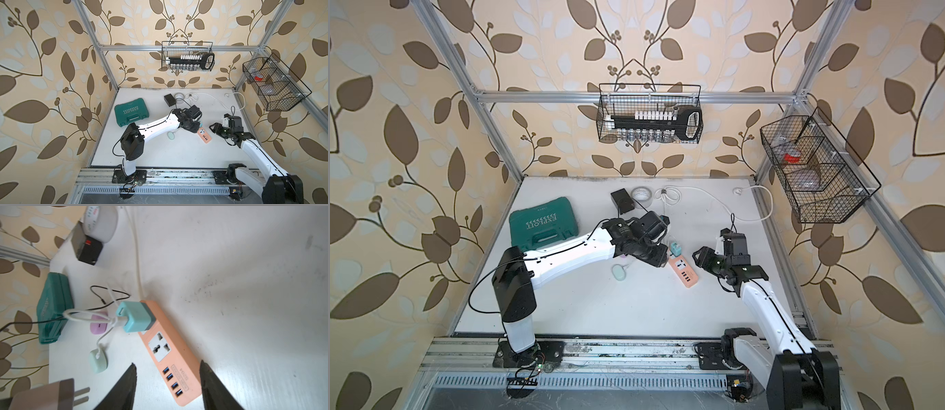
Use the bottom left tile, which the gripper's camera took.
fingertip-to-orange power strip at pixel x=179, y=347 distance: 76 mm.
